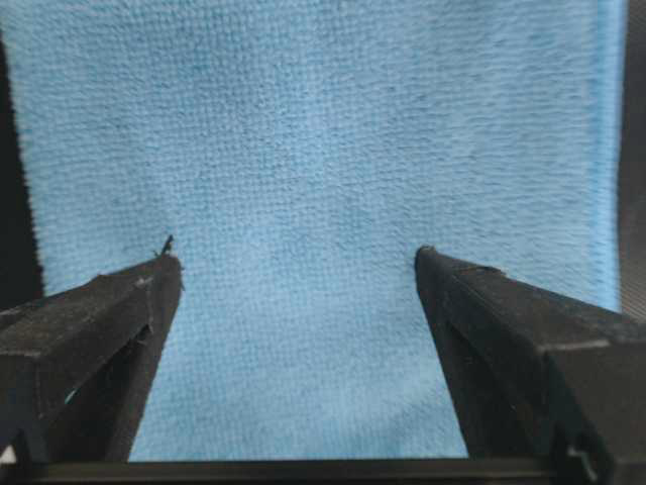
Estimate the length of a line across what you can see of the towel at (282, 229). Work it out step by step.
Physical size: about 15.9 cm
Opposite edges: (34, 229), (613, 229)
Size in the image = 613 - 34 = 579 px
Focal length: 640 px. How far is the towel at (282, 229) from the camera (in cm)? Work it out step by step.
Depth = focal length * physical size / size in the image = 640 * 15.9 / 579 = 17.6 cm
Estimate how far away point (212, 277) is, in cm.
17.9
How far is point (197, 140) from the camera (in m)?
0.170
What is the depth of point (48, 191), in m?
0.173
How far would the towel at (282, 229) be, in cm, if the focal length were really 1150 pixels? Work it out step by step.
Depth = focal length * physical size / size in the image = 1150 * 15.9 / 579 = 31.6 cm
